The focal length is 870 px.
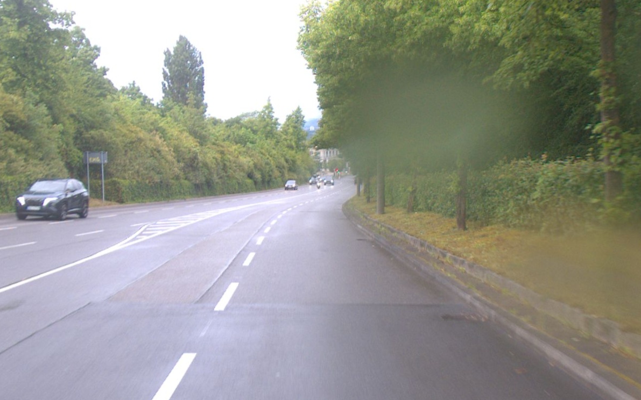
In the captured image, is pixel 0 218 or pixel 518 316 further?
pixel 0 218

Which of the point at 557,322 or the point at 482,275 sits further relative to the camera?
the point at 482,275

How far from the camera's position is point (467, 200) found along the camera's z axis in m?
20.7

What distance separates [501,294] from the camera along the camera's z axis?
1156 cm

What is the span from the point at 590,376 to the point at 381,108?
26.4 m

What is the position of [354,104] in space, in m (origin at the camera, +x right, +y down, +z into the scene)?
(1.50, -3.99, 37.88)

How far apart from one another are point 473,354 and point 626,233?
3436 mm

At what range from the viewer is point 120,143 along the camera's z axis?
182 feet

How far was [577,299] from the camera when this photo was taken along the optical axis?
362 inches

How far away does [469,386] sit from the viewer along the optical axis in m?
6.95

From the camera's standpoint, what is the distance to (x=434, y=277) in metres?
14.5

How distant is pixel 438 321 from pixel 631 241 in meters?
3.10

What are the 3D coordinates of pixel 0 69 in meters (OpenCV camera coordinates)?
(-17.70, -6.87, 48.05)

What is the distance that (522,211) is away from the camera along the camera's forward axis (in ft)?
54.9

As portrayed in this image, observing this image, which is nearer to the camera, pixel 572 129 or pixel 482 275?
pixel 482 275

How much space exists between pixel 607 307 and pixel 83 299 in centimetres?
728

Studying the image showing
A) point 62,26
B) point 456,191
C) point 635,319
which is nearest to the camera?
point 635,319

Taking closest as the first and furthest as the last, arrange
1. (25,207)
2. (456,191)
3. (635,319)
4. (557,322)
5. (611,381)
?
(611,381), (635,319), (557,322), (456,191), (25,207)

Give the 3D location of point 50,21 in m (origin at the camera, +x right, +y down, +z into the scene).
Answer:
(-15.35, -9.67, 49.28)

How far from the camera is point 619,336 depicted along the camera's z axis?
759cm

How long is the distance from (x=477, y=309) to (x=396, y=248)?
922 cm

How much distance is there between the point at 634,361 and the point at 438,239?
480 inches

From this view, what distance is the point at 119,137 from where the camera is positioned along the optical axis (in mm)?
58616
